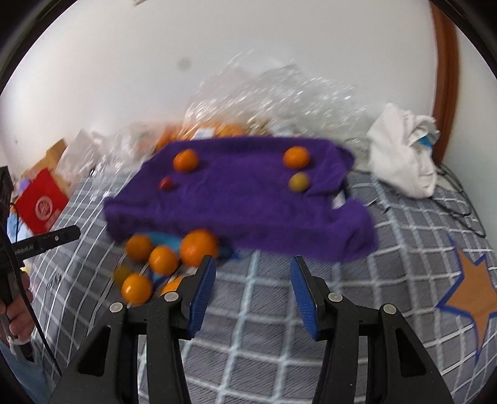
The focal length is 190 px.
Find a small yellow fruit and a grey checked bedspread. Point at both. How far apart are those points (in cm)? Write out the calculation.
Small yellow fruit: pixel (299, 183), depth: about 24.5 cm
Grey checked bedspread: pixel (252, 351), depth: about 12.8 cm
Gap in the image plane: about 16.5 cm
Depth gap = 24.5 - 12.8 = 11.7 cm
Total distance = sqrt(gap in the image plane^2 + depth gap^2) = sqrt(16.5^2 + 11.7^2) = 20.2 cm
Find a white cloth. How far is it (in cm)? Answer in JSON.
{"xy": [401, 162], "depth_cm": 21.0}
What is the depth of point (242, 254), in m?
0.204
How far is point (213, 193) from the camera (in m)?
0.276
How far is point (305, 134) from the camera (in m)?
0.338
